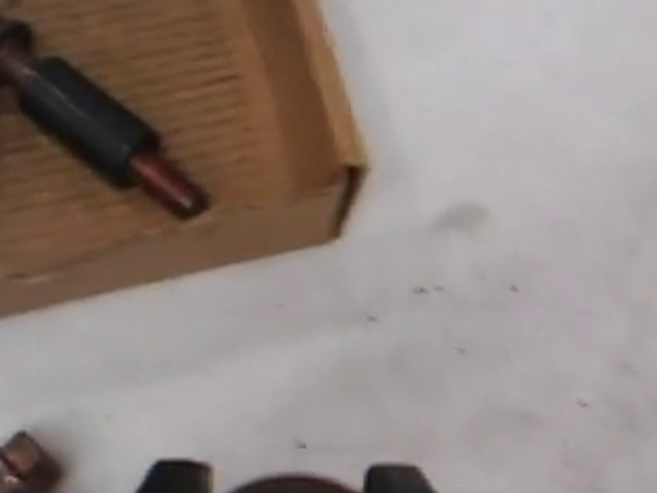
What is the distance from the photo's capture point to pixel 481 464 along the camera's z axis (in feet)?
0.832

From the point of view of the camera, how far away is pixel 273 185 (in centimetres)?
27.5

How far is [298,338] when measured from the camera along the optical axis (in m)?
0.261

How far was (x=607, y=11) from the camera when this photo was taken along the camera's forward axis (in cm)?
30.9

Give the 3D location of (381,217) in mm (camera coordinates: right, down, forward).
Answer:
(14, -8, 276)

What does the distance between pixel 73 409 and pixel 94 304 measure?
0.088 ft

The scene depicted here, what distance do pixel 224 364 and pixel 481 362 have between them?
2.52 inches

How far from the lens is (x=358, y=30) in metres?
0.298

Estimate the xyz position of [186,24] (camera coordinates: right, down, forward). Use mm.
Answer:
(-40, -62, 292)

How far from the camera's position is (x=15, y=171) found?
0.885 feet

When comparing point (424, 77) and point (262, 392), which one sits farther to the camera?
point (424, 77)

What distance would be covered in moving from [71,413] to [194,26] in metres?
0.113

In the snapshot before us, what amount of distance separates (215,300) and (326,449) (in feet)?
0.152

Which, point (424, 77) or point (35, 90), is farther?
point (424, 77)

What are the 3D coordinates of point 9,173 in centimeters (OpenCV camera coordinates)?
(-8.3, -1.9, 26.9)

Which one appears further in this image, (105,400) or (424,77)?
(424,77)

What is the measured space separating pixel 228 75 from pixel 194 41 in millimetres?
14

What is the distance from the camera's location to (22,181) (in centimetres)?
26.9

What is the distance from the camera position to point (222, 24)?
0.293 m

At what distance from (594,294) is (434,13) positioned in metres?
0.092

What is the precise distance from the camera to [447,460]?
25.3 centimetres
